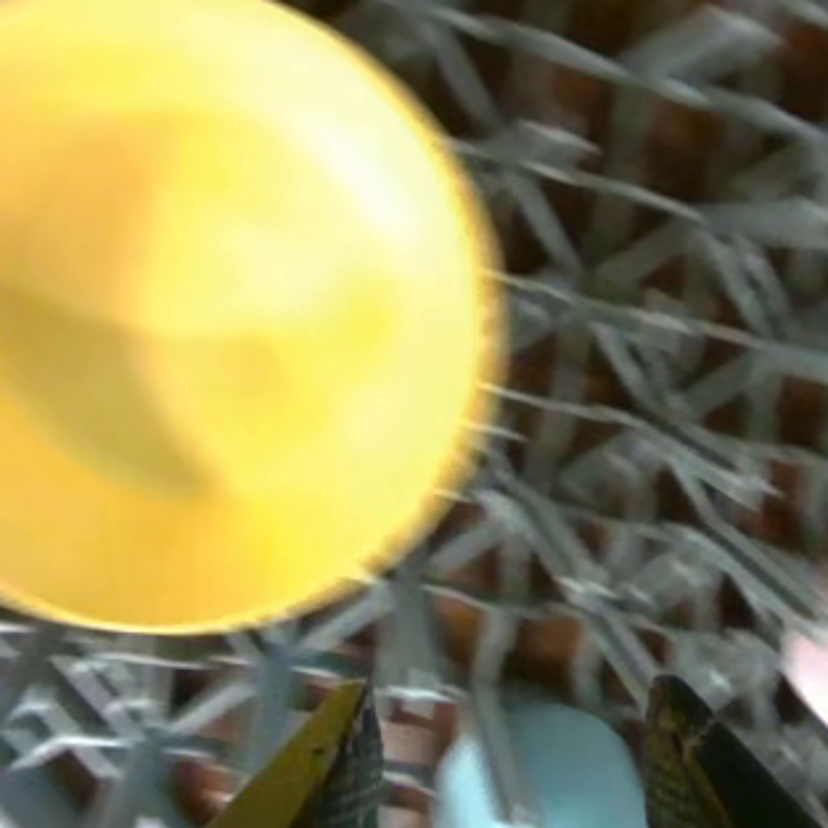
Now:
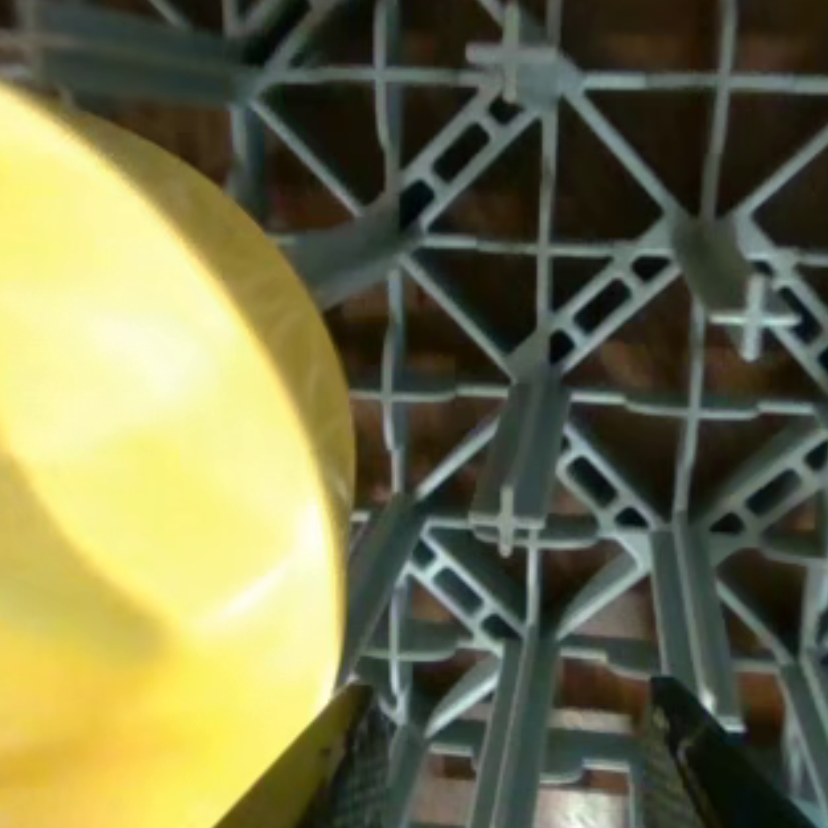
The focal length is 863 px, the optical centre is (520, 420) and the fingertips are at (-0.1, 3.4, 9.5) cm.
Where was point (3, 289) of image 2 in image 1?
[183, 208]
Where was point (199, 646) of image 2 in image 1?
[241, 494]
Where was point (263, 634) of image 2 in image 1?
[300, 494]
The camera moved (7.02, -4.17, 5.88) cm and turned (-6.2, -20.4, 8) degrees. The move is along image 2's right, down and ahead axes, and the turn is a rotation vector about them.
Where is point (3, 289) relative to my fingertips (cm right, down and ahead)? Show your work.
Same point in image 1: (183, 208)
Lens distortion: small
With the camera's turn undone = (183, 208) rotated by (6.2, 20.4, -8) degrees = (470, 152)
Disparity in x = 470 - 3 = 467 px
Pixels from centre = 470 - 520 = -50 px
Depth = (focal length * move right - pixels from centre * move ahead) / disparity = (863 * 7.02 - (-50) * 5.88) / 467 = (6058.26 - (-294)) / 467 = 6352.26 / 467 = 13.6 cm
Right of the camera = (x - centre x) * depth / focal length = (3 - 520) * 13.6 / 863 = -8.1 cm
Down from the camera = (y - centre y) * depth / focal length = (289 - 420) * 13.6 / 863 = -2.1 cm
From the fingertips = (right, down, depth) - fingertips = (-8.1, -2.1, 13.6) - (-0.1, 3.4, 9.5) = (-8.0, -5.5, 4.1) cm
Between the fingers? no
